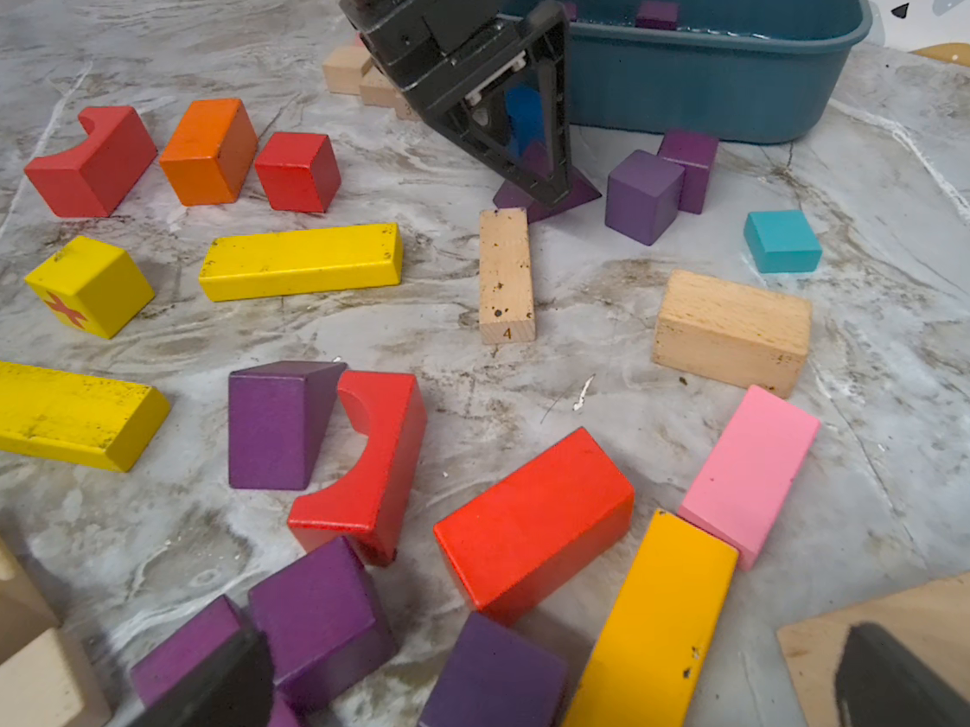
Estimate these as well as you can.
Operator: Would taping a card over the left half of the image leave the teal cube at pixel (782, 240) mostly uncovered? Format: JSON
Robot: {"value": "yes"}
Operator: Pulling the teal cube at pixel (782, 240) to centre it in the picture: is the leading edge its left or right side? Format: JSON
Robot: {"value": "left"}
